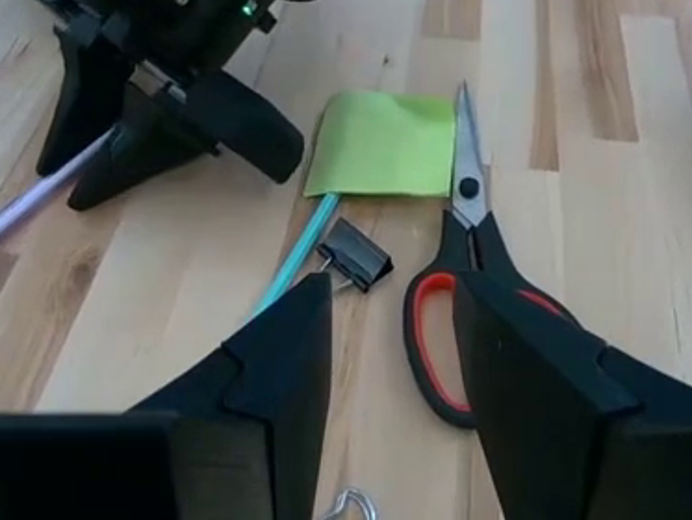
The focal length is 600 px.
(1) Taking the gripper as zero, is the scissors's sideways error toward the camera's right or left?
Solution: right
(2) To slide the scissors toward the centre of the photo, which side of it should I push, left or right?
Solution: right
